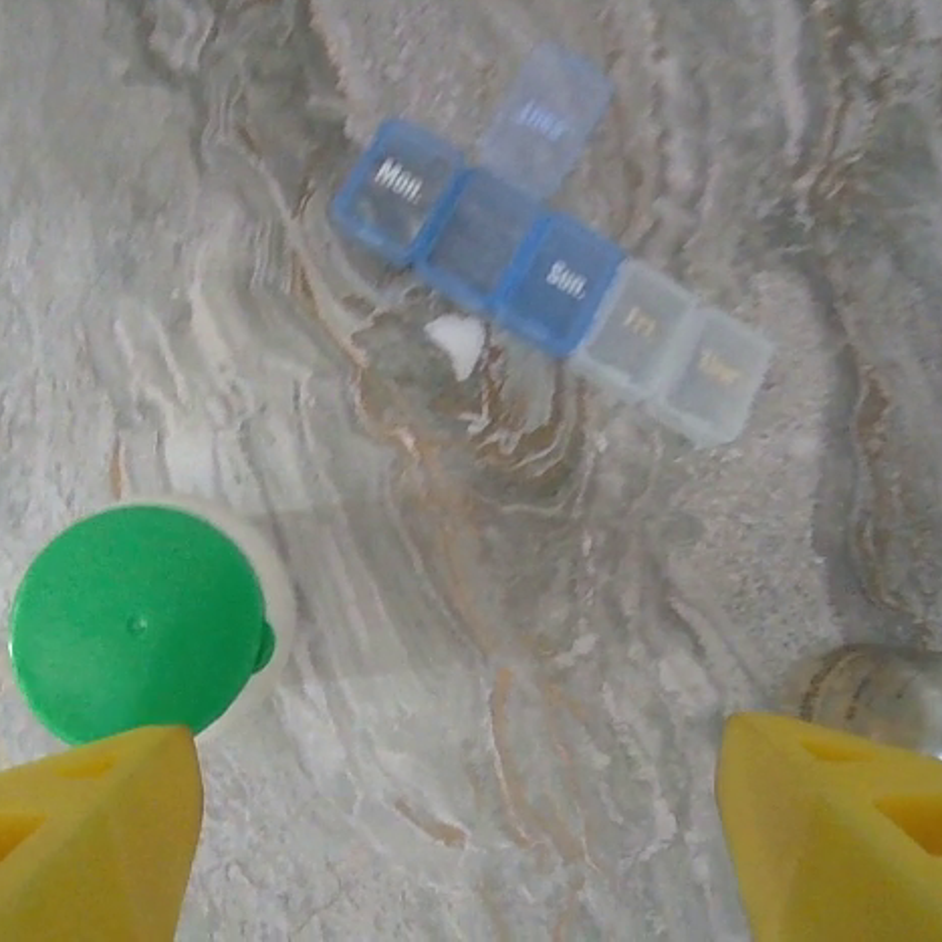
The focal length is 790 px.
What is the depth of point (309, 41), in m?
0.263
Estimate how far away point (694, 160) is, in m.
0.285
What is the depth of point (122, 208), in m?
0.243
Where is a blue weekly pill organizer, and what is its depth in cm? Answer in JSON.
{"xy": [477, 230], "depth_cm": 24.3}
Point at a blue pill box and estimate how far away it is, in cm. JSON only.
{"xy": [392, 204], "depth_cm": 23.6}
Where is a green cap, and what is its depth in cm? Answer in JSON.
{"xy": [140, 628], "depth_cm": 12.5}
